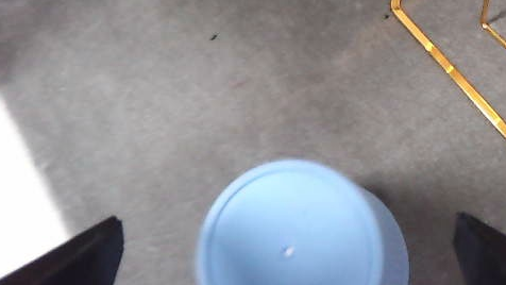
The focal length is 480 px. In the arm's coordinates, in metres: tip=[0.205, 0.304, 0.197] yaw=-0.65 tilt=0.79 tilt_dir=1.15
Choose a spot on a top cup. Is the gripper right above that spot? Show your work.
Top cup: pixel (296, 255)
Spot straight below the gripper: (324, 257)
Offset right in the picture ≈ -0.011 m
Offset up in the picture ≈ 0.001 m
Picture right, in the arm's axes = (cos(yaw), sin(yaw)) = (cos(-0.65), sin(-0.65)) = (0.796, -0.605)
Picture up, in the arm's axes = (-sin(yaw), cos(yaw)) = (0.605, 0.796)
Move = offset right × picture right + offset up × picture up = -0.011 × (0.796, -0.605) + 0.001 × (0.605, 0.796) = (-0.008, 0.007) m
Goal = tip + move = (0.205, 0.304) + (-0.008, 0.007) = (0.197, 0.311) m
Distance to move = √((-0.008)² + 0.007²) = 0.011 m
Lined up (within 0.02 m)? 0.011 < 0.02, so yes
